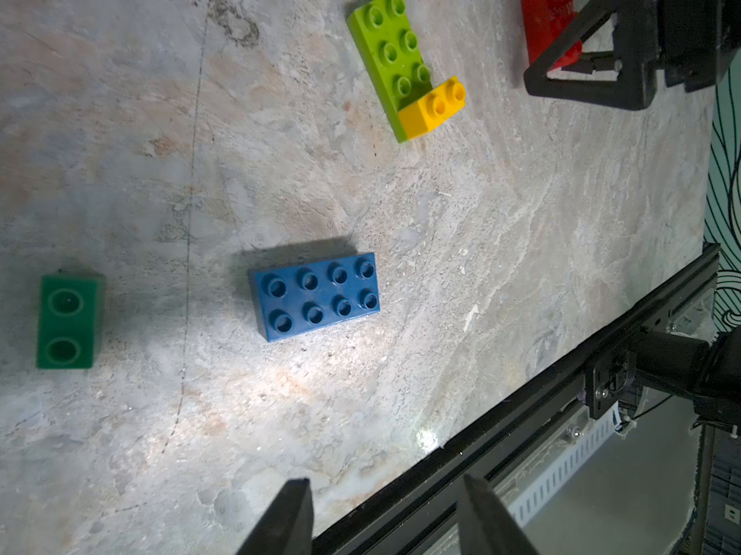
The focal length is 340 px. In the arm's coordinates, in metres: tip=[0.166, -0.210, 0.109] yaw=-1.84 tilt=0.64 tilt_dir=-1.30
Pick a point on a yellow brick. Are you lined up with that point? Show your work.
Yellow brick: at (433, 105)
Spot straight below the gripper: (281, 377)
Offset right in the picture ≈ 0.077 m
Offset up in the picture ≈ 0.133 m
Picture right, in the arm's axes = (cos(yaw), sin(yaw)) = (cos(-1.84), sin(-1.84)) = (-0.266, -0.964)
Picture up, in the arm's axes = (-sin(yaw), cos(yaw)) = (0.964, -0.266)
Move = offset right * picture right + offset up * picture up = 0.077 * (-0.266, -0.964) + 0.133 * (0.964, -0.266) = (0.108, -0.110) m
Goal = tip + move = (0.166, -0.210) + (0.108, -0.110) = (0.274, -0.320) m
Distance to move = sqrt(0.108^2 + (-0.110)^2) = 0.154 m
Lined up (within 0.02 m)? 0.154 >= 0.02, so no
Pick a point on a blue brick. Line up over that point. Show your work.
Blue brick: at (315, 296)
Spot straight below the gripper: (281, 377)
Offset right in the picture ≈ 0.013 m
Offset up in the picture ≈ 0.042 m
Picture right, in the arm's axes = (cos(yaw), sin(yaw)) = (cos(-1.84), sin(-1.84)) = (-0.266, -0.964)
Picture up, in the arm's axes = (-sin(yaw), cos(yaw)) = (0.964, -0.266)
Move = offset right * picture right + offset up * picture up = 0.013 * (-0.266, -0.964) + 0.042 * (0.964, -0.266) = (0.037, -0.024) m
Goal = tip + move = (0.166, -0.210) + (0.037, -0.024) = (0.203, -0.234) m
Distance to move = sqrt(0.037^2 + (-0.024)^2) = 0.044 m
Already lined up (within 0.02 m)? 0.044 >= 0.02, so no
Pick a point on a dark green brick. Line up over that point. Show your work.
Dark green brick: at (66, 324)
Spot straight below the gripper: (281, 377)
Offset right in the picture ≈ -0.079 m
Offset up in the picture ≈ 0.041 m
Picture right, in the arm's axes = (cos(yaw), sin(yaw)) = (cos(-1.84), sin(-1.84)) = (-0.266, -0.964)
Picture up, in the arm's axes = (-sin(yaw), cos(yaw)) = (0.964, -0.266)
Move = offset right * picture right + offset up * picture up = -0.079 * (-0.266, -0.964) + 0.041 * (0.964, -0.266) = (0.061, 0.065) m
Goal = tip + move = (0.166, -0.210) + (0.061, 0.065) = (0.227, -0.145) m
Distance to move = sqrt(0.061^2 + 0.065^2) = 0.089 m
Already lined up (within 0.02 m)? 0.089 >= 0.02, so no
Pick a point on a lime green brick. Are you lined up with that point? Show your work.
Lime green brick: at (390, 56)
Spot straight below the gripper: (281, 377)
Offset right in the picture ≈ 0.064 m
Offset up in the picture ≈ 0.160 m
Picture right, in the arm's axes = (cos(yaw), sin(yaw)) = (cos(-1.84), sin(-1.84)) = (-0.266, -0.964)
Picture up, in the arm's axes = (-sin(yaw), cos(yaw)) = (0.964, -0.266)
Move = offset right * picture right + offset up * picture up = 0.064 * (-0.266, -0.964) + 0.160 * (0.964, -0.266) = (0.137, -0.104) m
Goal = tip + move = (0.166, -0.210) + (0.137, -0.104) = (0.303, -0.314) m
Distance to move = sqrt(0.137^2 + (-0.104)^2) = 0.172 m
Lined up (within 0.02 m)? 0.172 >= 0.02, so no
